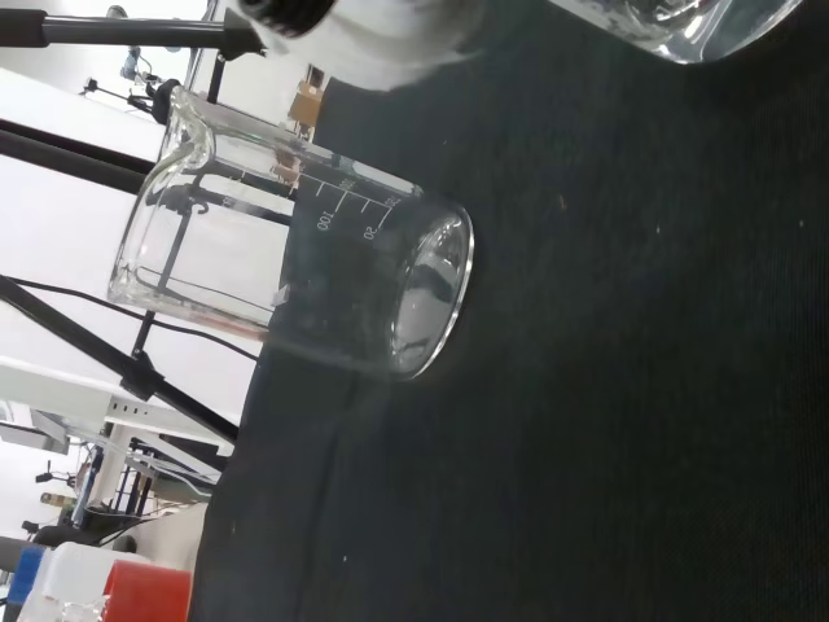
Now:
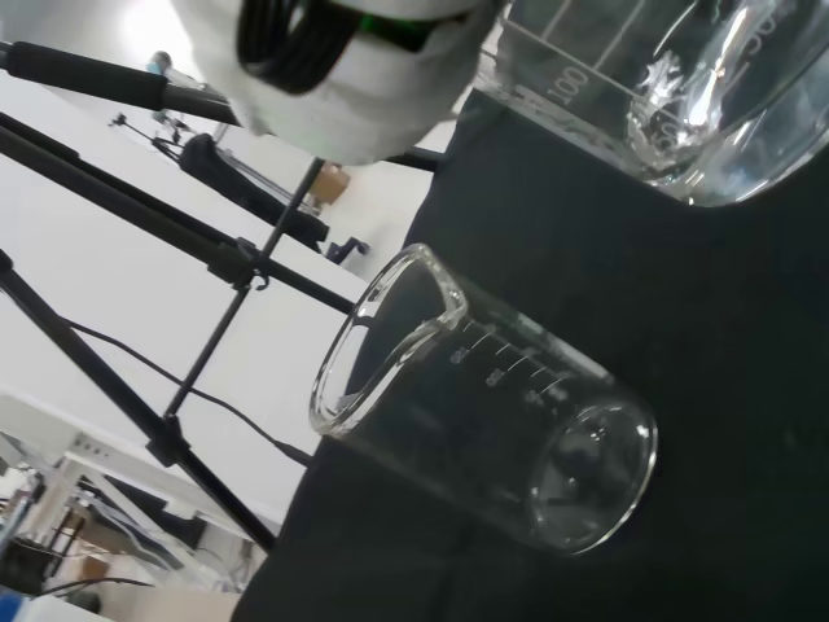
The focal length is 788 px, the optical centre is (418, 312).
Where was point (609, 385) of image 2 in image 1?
[418, 197]
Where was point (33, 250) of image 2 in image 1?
[19, 230]
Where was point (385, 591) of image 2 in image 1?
[301, 460]
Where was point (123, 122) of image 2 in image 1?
[95, 87]
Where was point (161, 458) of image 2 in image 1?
[136, 392]
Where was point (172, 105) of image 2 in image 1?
[56, 38]
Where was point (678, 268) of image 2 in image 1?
[494, 66]
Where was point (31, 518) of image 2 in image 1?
[95, 486]
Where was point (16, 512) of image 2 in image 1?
[84, 484]
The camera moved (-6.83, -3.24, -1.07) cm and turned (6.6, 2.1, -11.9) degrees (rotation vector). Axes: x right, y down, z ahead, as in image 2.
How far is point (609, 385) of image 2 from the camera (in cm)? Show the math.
In image 1: (418, 197)
Lens distortion: small
With the camera's turn undone = (418, 197) rotated by (-6.6, -2.1, 11.9) degrees = (404, 287)
Disparity in x = 404 - 609 = -205 px
Pixels from centre = 404 - 418 = -14 px
Depth = (focal length * move right - pixels from centre * move ahead) / disparity = (788 * (-6.83) - (-14) * (-1.07)) / (-205) = (-5382.04 - 14.98) / (-205) = -5397.02 / (-205) = 26.3 cm
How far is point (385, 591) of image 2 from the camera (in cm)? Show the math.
In image 1: (301, 460)
Lens distortion: small
With the camera's turn undone = (301, 460) rotated by (-6.6, -2.1, 11.9) degrees = (229, 526)
Disparity in x = 229 - 385 = -156 px
Pixels from centre = 229 - 418 = -189 px
Depth = (focal length * move right - pixels from centre * move ahead) / disparity = (788 * (-6.83) - (-189) * (-1.07)) / (-156) = (-5382.04 - 202.23) / (-156) = -5584.27 / (-156) = 35.8 cm
